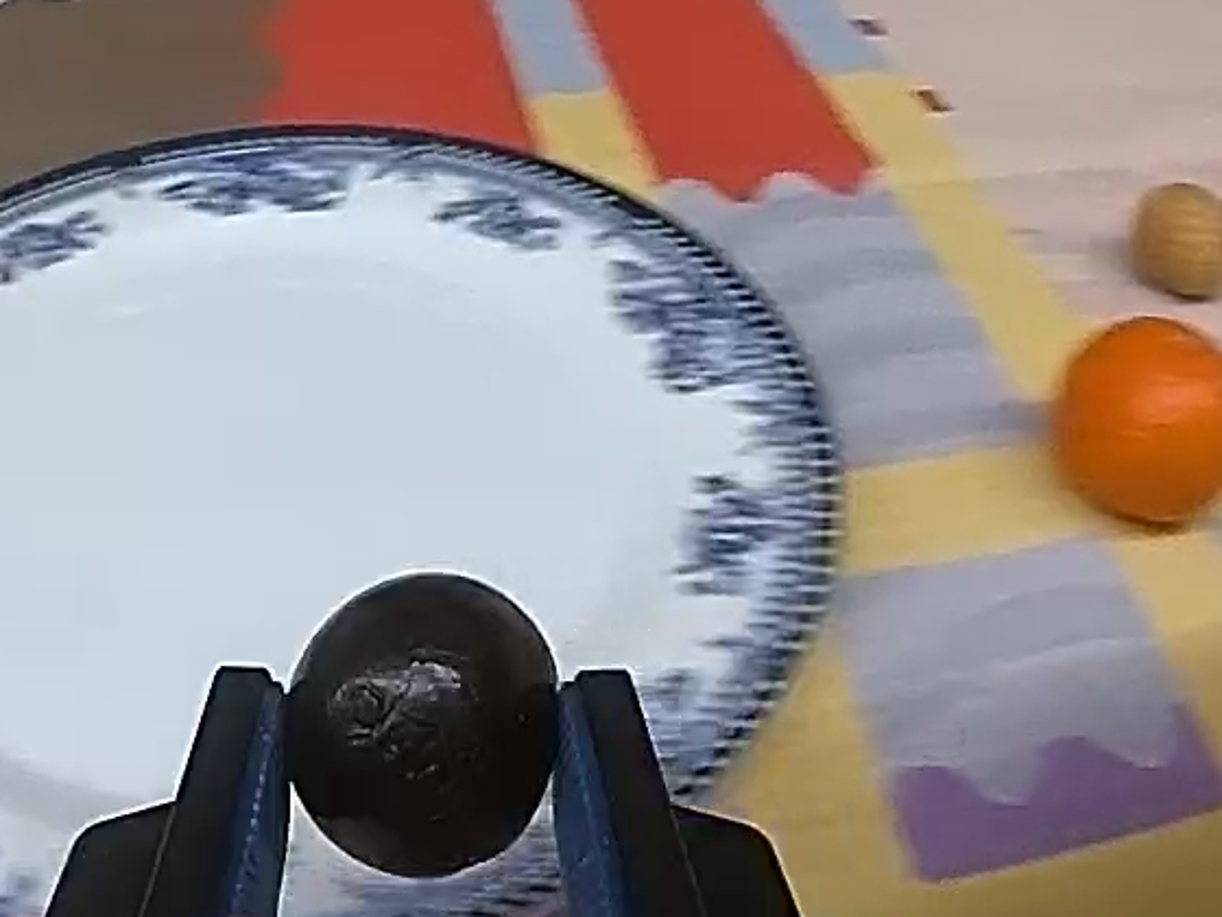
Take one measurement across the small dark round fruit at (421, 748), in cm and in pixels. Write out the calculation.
True size ≈ 2.8 cm
Edge pixels: (421, 575), (421, 878)
Size in pixels = 878 − 575 = 303 px
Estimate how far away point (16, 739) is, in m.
0.207
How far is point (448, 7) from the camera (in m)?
0.414
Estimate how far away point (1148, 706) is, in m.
0.202
